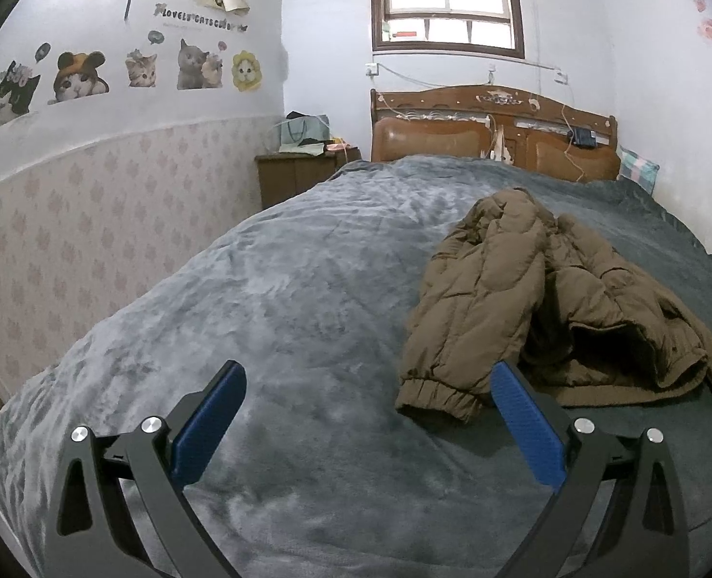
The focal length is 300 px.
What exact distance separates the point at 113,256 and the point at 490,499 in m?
1.472

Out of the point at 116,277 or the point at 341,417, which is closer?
the point at 341,417

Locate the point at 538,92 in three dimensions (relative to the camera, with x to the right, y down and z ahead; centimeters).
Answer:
(125.6, -136.5, 143.9)

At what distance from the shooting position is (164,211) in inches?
48.31

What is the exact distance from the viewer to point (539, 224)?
0.302 meters

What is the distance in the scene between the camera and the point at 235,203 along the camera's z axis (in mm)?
1707

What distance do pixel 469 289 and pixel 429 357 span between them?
79 mm

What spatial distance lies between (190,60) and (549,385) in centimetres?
189.6

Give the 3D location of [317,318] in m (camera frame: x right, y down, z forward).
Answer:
(-0.053, 0.040, 0.402)

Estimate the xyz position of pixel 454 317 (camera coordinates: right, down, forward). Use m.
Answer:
(0.088, 0.026, 0.257)

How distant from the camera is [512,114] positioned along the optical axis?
1.569 meters

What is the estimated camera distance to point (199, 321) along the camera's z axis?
0.391 meters

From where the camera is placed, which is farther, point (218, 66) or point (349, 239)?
point (218, 66)

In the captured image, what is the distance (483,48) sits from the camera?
1.456 meters

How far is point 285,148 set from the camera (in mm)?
1892

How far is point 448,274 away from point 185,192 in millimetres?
1509

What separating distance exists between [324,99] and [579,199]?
1960 mm

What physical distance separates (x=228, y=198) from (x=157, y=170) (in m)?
0.548

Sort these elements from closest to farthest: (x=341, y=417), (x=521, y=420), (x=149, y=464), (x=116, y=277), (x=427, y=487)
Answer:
1. (x=149, y=464)
2. (x=521, y=420)
3. (x=427, y=487)
4. (x=341, y=417)
5. (x=116, y=277)

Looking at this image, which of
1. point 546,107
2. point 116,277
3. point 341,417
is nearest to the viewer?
point 341,417

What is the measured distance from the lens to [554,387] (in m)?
0.266

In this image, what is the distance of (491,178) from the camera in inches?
54.10

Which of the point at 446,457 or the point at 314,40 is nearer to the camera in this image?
the point at 446,457
